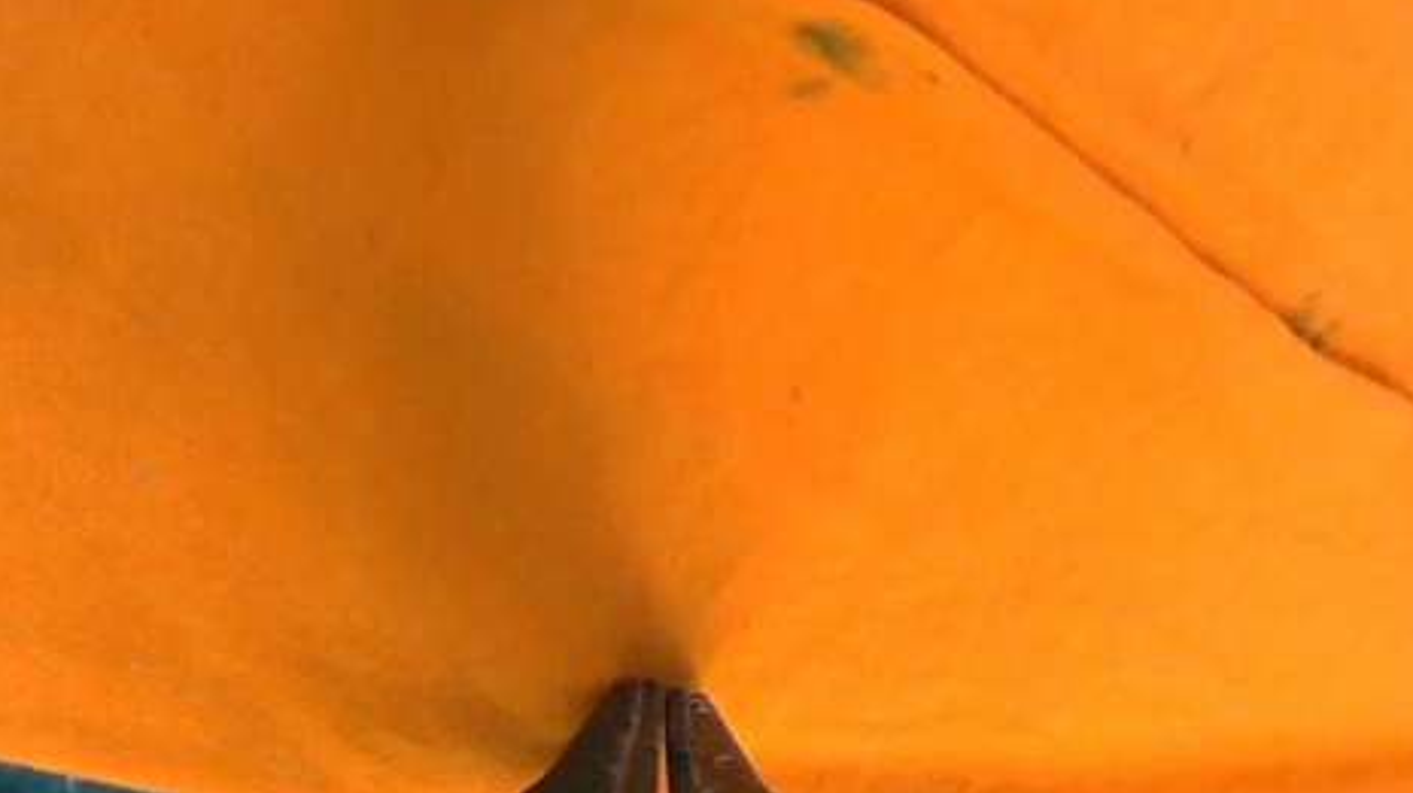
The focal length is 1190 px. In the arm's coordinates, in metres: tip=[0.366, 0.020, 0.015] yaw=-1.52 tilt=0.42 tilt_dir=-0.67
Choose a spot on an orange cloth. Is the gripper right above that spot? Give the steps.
Orange cloth: pixel (323, 299)
Where the gripper would land: (655, 720)
Offset right in the picture ≈ -0.032 m
Offset up in the picture ≈ 0.056 m
Picture right, in the arm's axes = (cos(yaw), sin(yaw)) = (cos(-1.52), sin(-1.52)) = (0.051, -0.999)
Picture up, in the arm's axes = (-sin(yaw), cos(yaw)) = (0.999, 0.051)
Move = offset right × picture right + offset up × picture up = -0.032 × (0.051, -0.999) + 0.056 × (0.999, 0.051) = (0.054, 0.035) m
Goal = tip + move = (0.366, 0.020) + (0.054, 0.035) = (0.420, 0.055) m
Distance to move = √(0.054² + 0.035²) = 0.064 m
Lined up (within 0.02 m)? 0.064 ≥ 0.02, so no
